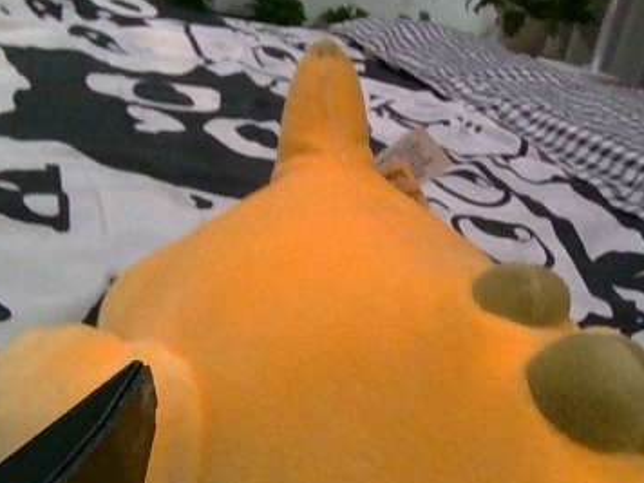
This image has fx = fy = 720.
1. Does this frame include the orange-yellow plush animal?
Yes.
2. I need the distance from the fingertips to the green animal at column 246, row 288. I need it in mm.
I don't see the green animal anywhere in the frame.
